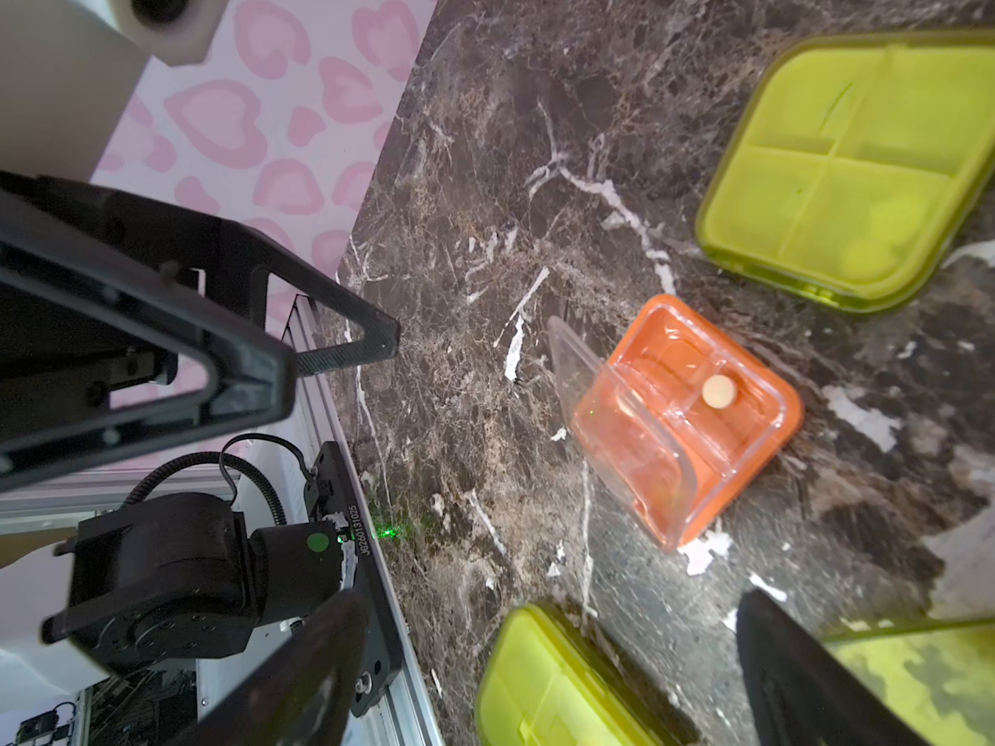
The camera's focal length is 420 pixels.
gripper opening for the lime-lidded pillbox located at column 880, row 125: 7 cm
